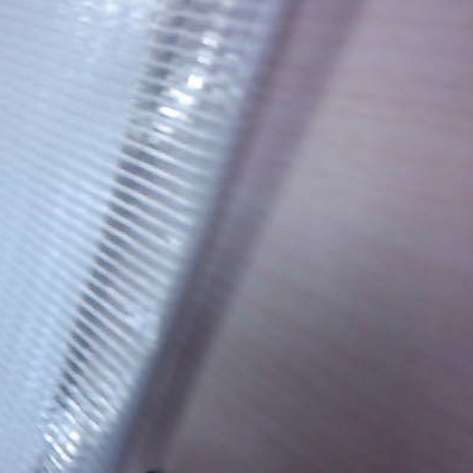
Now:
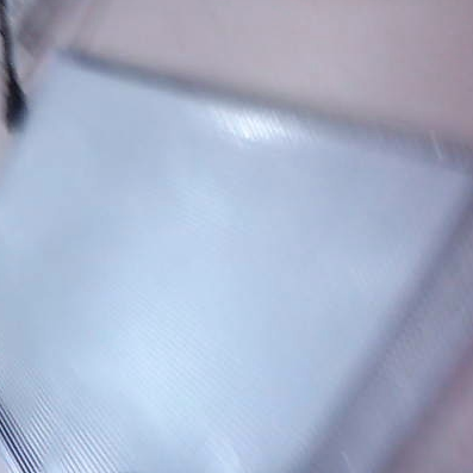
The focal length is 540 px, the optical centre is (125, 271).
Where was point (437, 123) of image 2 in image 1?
out of view
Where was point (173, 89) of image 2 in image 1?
out of view
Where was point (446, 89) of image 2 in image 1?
out of view
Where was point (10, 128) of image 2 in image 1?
out of view
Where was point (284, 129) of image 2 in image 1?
out of view
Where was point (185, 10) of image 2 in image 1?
out of view
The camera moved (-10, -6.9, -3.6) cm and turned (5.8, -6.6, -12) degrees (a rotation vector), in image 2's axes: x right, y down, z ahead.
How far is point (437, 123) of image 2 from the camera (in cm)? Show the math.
Match in image 1: out of view, so can't triangulate
Estimated depth ≈ 18.9 cm
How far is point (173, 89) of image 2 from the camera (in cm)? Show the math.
Match in image 1: out of view, so can't triangulate
Estimated depth ≈ 29.6 cm
